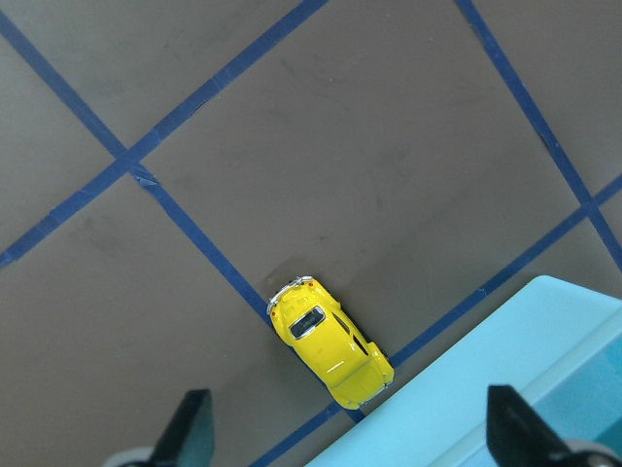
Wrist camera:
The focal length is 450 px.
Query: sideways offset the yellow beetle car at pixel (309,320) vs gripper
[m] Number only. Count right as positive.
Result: -0.015
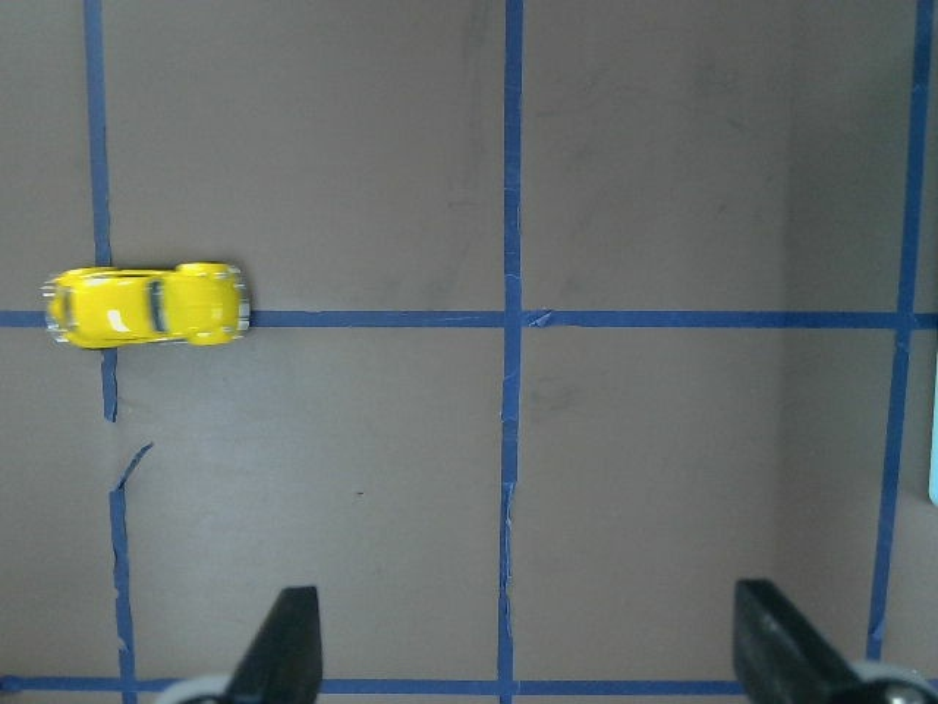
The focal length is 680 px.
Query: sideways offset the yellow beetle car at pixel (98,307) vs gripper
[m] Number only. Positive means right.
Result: -0.225
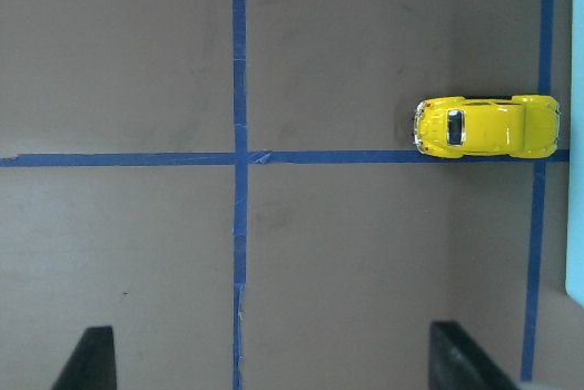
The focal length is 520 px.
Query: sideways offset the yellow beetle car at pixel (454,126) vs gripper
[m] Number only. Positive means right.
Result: +0.150
